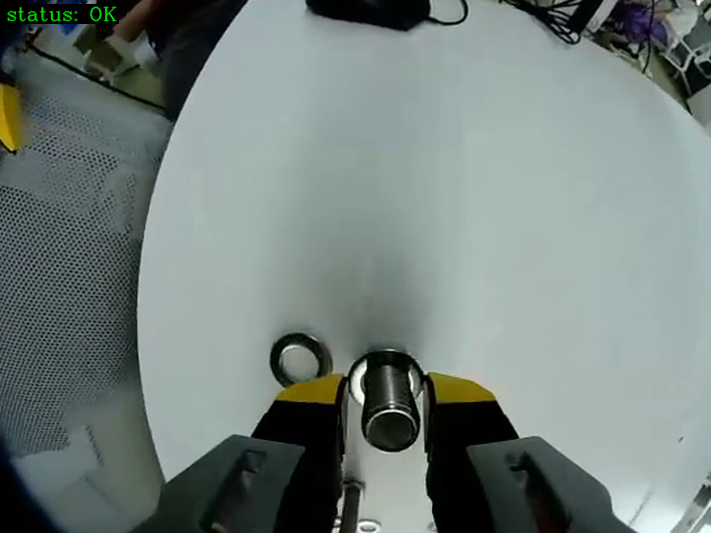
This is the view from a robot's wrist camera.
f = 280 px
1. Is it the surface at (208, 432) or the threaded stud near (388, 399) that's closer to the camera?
threaded stud near (388, 399)
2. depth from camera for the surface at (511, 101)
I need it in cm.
15.5
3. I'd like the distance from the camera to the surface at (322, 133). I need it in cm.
16.3
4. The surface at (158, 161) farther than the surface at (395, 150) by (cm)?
2.9
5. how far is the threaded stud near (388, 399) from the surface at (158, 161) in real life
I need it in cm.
25.3
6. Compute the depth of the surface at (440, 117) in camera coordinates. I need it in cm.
15.8
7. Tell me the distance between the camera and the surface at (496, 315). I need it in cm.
14.6
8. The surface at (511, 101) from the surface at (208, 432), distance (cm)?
33.2
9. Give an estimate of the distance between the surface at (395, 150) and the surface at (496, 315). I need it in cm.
11.8
